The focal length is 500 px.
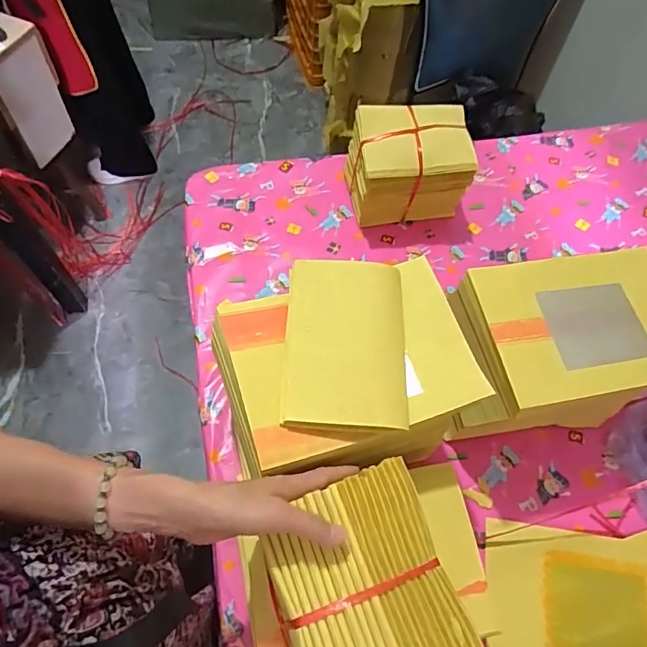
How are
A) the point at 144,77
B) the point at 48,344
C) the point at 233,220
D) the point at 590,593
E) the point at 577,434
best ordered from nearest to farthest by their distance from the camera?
the point at 590,593 → the point at 577,434 → the point at 233,220 → the point at 48,344 → the point at 144,77

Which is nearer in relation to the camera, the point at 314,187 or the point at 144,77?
the point at 314,187

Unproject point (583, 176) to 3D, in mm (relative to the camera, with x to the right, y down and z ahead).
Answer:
(450, -255, 862)

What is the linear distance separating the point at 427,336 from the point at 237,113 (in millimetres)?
1660

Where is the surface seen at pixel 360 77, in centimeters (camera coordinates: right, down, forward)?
(11.1, -73.7, 149.4)

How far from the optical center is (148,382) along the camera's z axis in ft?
4.773

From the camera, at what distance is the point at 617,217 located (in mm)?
828

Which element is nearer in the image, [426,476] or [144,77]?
[426,476]

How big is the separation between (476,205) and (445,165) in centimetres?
15.9

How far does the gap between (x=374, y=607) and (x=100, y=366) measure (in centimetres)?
127.5

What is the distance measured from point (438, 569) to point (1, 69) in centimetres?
136.1

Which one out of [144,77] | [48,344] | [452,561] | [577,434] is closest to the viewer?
[452,561]

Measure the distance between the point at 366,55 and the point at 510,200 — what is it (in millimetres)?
842

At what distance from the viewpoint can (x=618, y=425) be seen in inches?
25.68

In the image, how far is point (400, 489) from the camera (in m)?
0.423

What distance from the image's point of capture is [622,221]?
82.6 cm

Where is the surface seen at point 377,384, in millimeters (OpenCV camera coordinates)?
(51, 57, 470)

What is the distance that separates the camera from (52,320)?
1466 mm

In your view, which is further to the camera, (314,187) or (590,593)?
(314,187)

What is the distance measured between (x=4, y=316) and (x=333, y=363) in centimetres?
135.3

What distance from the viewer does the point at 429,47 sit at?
1.273 metres

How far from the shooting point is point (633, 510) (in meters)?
0.623

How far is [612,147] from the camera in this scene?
2.900 ft
